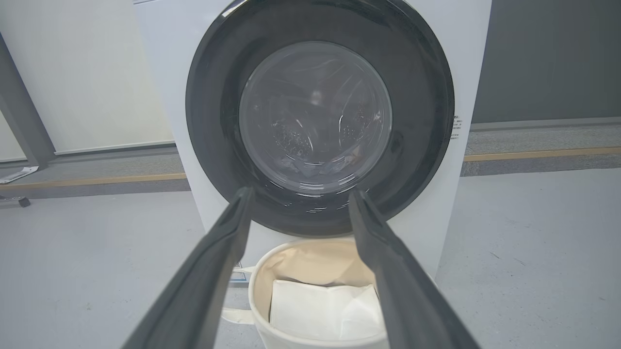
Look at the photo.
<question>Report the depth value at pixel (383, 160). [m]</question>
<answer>approximately 0.471 m</answer>
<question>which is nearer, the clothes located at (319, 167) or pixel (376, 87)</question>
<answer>pixel (376, 87)</answer>
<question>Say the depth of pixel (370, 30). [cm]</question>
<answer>approximately 35.0 cm</answer>
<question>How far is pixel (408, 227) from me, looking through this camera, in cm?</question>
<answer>approximately 54.4 cm</answer>
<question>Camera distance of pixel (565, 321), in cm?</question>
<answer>approximately 51.1 cm</answer>
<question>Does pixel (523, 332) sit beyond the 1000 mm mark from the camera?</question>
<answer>no</answer>
